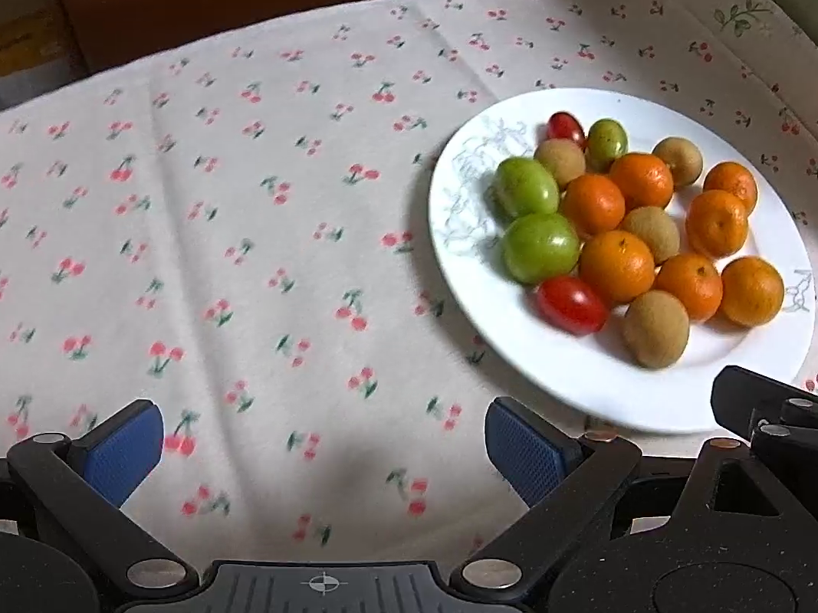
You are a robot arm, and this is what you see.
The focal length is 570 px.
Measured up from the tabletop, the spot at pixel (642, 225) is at 0.026 metres.
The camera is 0.207 metres above the tabletop.
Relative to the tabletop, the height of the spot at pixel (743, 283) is 0.030 metres.
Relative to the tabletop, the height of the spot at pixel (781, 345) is 0.016 metres.
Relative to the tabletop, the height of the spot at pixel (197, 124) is 0.000 metres.
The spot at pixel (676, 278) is 0.027 metres above the tabletop.
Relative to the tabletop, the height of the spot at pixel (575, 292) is 0.023 metres.
